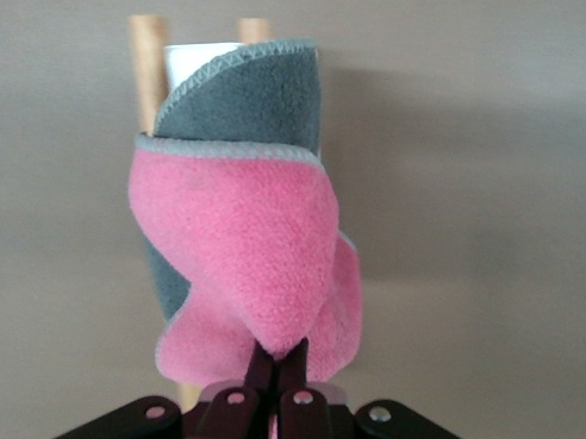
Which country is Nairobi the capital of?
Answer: Kenya
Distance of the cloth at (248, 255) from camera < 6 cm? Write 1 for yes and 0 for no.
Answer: 0
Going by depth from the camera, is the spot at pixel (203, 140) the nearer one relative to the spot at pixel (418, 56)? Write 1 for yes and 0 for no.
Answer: 1
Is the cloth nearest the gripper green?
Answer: No, it's pink.
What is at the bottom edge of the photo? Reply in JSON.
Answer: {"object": "black robot gripper"}
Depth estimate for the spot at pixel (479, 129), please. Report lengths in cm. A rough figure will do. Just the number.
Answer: 33
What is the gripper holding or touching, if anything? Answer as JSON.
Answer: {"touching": "pink cloth"}
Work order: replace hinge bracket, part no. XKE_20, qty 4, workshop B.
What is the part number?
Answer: XKE_20
